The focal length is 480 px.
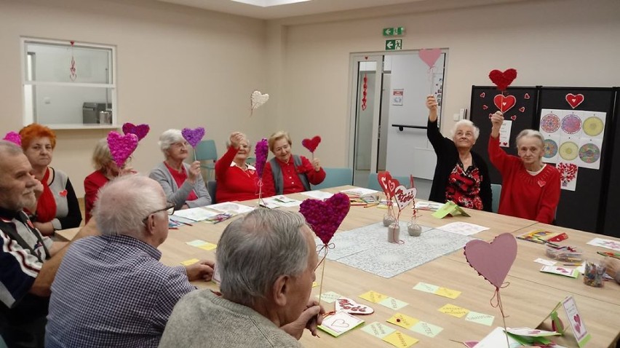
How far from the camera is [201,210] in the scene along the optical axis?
134 inches

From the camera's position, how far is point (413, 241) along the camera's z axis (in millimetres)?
2791

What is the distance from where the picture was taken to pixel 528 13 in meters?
5.52

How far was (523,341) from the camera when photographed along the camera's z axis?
163 centimetres

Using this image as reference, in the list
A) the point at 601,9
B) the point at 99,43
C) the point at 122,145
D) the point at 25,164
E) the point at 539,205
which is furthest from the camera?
the point at 99,43

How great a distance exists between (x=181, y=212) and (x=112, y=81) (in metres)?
3.83

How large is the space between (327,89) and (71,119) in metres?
3.74

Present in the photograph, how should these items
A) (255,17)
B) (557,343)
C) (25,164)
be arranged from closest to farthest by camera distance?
(557,343) → (25,164) → (255,17)

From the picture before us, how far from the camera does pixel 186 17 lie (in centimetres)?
705

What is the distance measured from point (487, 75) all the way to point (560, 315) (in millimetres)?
4554

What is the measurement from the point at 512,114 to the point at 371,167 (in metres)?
2.58

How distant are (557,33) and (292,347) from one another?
5487mm

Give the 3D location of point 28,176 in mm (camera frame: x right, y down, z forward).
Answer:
(-1254, 11, 2115)

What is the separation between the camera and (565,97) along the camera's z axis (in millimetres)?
5129

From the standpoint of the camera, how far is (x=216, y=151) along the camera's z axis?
7.57 m

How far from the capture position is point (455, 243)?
2.76 m

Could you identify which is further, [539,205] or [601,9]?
[601,9]

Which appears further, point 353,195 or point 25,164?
point 353,195

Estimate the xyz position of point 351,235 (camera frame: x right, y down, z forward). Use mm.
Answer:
(249, 372, 2881)

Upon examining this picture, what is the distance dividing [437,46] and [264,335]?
234 inches

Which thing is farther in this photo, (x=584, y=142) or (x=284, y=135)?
(x=584, y=142)

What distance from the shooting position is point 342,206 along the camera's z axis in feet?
6.08

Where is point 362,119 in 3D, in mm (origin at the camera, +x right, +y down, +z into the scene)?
(847, -870, 7637)
